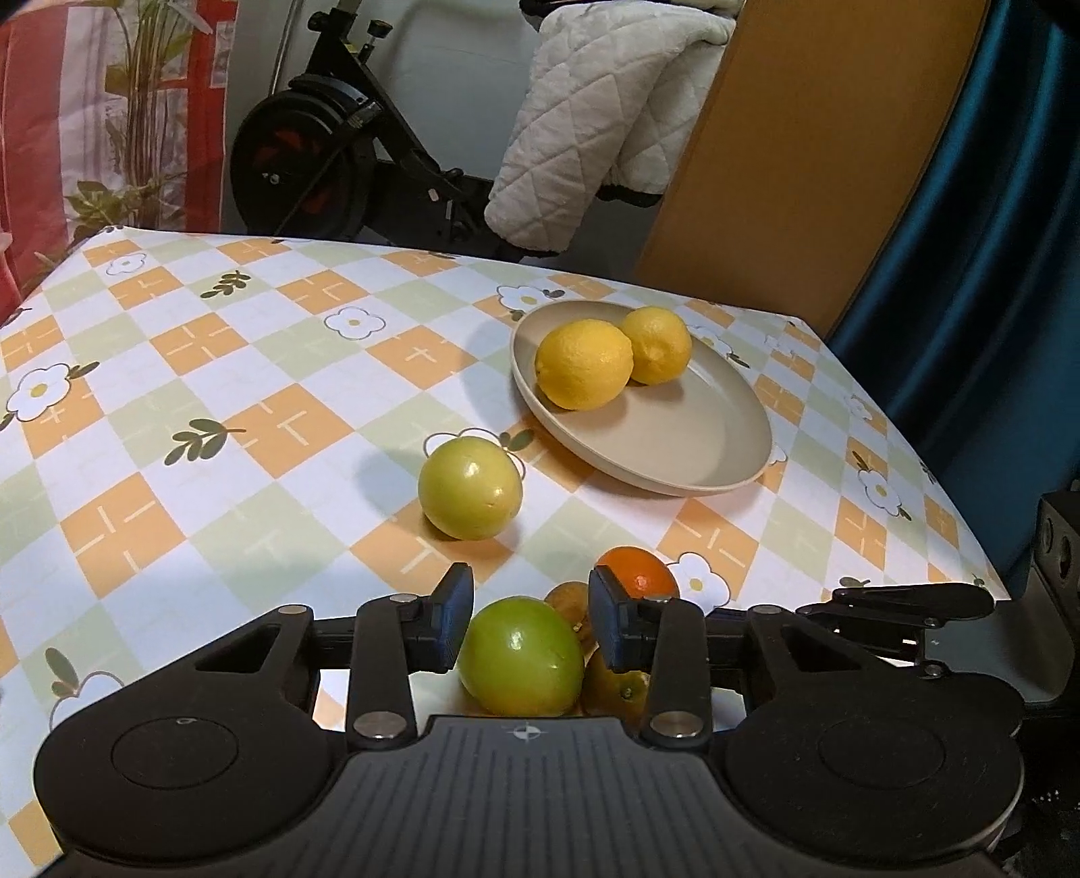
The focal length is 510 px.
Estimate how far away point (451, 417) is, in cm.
29.8
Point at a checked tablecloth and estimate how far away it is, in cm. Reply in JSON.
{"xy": [202, 405], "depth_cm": 24.9}
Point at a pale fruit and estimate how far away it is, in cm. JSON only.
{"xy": [470, 487], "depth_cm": 21.4}
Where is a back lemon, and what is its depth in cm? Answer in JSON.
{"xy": [656, 346], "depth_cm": 32.8}
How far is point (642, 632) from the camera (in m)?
0.107
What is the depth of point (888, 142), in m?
0.442
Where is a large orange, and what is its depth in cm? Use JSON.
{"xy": [638, 573], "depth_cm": 21.3}
